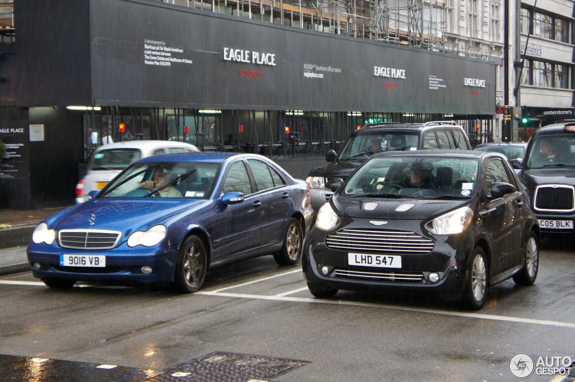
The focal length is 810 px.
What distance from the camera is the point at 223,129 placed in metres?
24.7

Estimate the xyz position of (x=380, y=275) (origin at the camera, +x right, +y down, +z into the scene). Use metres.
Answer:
(0.89, 0.80, 7.74)

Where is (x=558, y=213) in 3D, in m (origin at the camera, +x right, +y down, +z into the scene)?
(4.18, 0.35, 12.56)

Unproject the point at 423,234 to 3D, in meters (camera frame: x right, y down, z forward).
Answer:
(1.27, 0.41, 7.63)

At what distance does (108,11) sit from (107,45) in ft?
2.65

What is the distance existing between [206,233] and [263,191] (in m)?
1.62

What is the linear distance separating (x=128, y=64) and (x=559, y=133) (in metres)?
10.8

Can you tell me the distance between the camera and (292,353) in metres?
6.15

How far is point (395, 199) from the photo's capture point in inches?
328

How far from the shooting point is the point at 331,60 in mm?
29578

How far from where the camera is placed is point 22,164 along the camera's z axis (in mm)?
19250

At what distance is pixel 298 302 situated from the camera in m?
8.28

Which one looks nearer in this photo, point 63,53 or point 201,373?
point 201,373

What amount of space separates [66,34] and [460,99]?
25269 mm

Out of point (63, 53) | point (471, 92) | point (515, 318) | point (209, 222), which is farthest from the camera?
point (471, 92)

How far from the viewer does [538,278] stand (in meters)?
9.93

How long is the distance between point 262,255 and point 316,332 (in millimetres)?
3548

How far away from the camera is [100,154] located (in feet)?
47.3

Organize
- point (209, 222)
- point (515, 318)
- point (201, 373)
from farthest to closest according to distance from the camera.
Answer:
point (209, 222) → point (515, 318) → point (201, 373)

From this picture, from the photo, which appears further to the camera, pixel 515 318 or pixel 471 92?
pixel 471 92

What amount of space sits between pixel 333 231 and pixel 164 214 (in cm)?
189

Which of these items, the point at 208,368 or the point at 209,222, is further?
the point at 209,222

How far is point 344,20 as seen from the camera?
33031 mm
